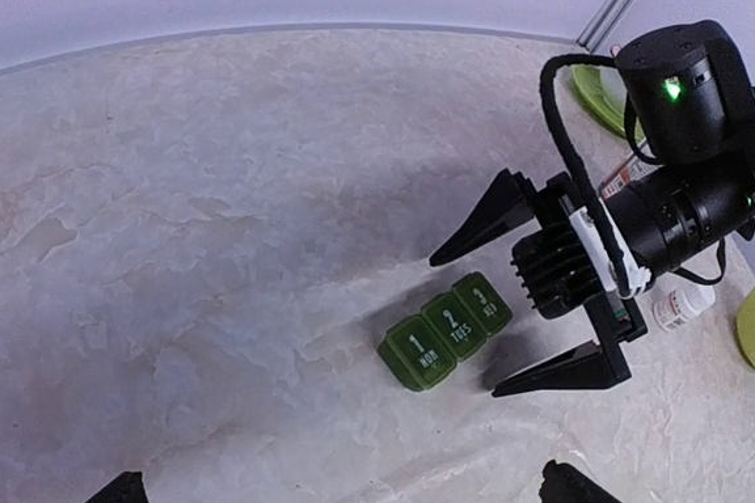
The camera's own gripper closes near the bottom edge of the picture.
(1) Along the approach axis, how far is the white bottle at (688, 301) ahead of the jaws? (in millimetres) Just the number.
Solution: 220
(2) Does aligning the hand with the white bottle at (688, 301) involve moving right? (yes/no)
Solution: yes
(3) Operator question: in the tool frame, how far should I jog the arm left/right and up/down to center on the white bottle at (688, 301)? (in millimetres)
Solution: right 309, down 83
